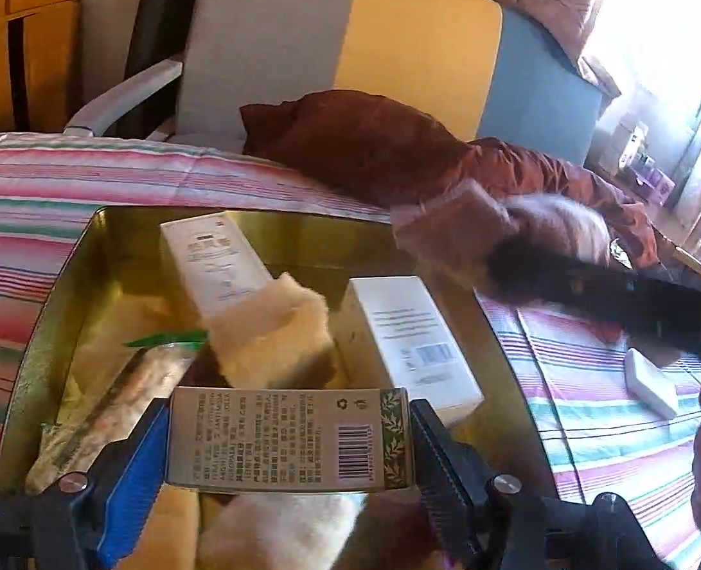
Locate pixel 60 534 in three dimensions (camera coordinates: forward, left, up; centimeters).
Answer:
(4.7, 5.1, -4.7)

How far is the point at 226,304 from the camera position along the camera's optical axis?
0.690 feet

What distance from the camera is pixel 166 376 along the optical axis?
0.154 meters

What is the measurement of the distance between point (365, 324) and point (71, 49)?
1361 millimetres

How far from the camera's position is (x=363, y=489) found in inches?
3.88

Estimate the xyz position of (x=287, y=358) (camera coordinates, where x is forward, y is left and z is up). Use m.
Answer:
(0.189, 0.030, -0.036)

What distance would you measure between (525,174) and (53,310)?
0.471 meters

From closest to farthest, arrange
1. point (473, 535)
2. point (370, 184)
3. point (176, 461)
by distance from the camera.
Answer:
point (473, 535)
point (176, 461)
point (370, 184)

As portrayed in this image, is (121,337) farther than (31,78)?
No

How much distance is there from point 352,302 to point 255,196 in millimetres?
210

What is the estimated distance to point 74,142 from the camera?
0.399m

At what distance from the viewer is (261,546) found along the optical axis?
0.129 m

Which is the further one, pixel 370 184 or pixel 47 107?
pixel 47 107

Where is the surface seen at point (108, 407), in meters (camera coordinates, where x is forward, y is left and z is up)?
(0.134, 0.098, -0.051)

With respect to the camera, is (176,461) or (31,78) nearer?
(176,461)

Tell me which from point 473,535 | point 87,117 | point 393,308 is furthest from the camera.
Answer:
point 87,117

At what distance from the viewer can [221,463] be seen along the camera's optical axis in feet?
0.316

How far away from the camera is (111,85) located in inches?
41.26

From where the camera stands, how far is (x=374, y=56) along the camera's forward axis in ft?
2.719

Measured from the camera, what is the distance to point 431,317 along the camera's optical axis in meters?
0.235

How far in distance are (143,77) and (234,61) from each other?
0.774 feet

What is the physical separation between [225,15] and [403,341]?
3.035 feet

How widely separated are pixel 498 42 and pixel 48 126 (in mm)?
1310
